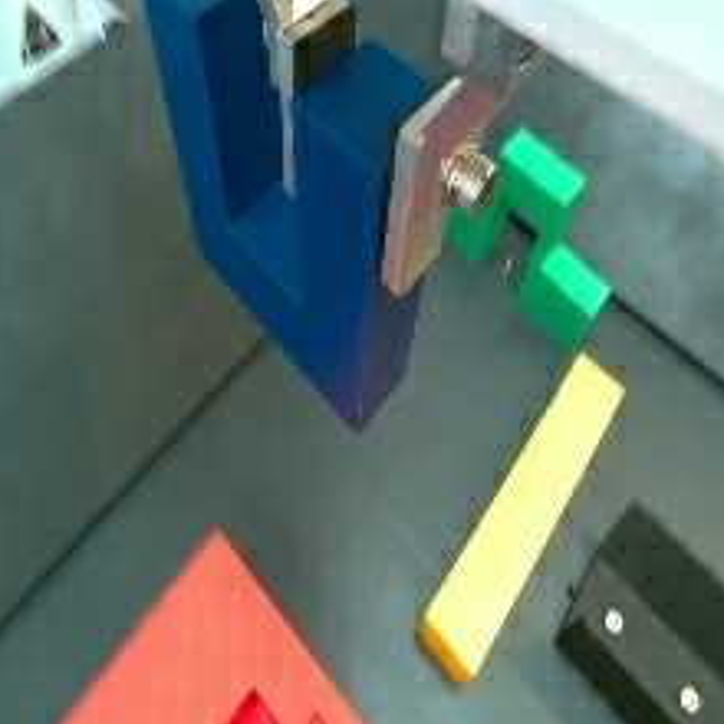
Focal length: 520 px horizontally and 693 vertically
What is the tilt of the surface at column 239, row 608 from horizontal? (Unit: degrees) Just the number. 1
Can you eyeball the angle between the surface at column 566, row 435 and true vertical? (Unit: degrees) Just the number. 89
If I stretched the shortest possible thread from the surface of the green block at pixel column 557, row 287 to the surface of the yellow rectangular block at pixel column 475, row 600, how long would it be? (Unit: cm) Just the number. 3
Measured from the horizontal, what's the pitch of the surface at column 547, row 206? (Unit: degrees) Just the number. 88
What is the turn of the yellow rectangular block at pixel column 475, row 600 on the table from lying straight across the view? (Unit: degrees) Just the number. 48
